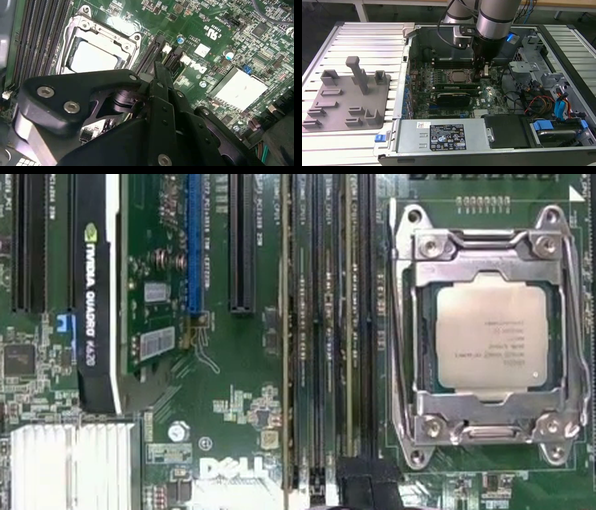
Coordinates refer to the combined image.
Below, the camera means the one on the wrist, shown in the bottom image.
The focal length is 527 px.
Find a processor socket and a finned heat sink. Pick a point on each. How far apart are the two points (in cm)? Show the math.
Processor socket: pixel (485, 336), depth ≈ 20.1 cm
Finned heat sink: pixel (73, 478), depth ≈ 19.1 cm
Difference across the image ≈ 16.2 cm
Depth difference = 20.1 − 19.1 = 1.0 cm
Straight-line distance = √(difference across the image² + depth difference²) = √(16.2² + 1.0²) = 16.2 cm
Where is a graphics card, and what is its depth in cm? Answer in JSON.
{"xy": [92, 220], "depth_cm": 13.6}
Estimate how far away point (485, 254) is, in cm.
20.4
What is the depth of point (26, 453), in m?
0.190
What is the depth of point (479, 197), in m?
0.209
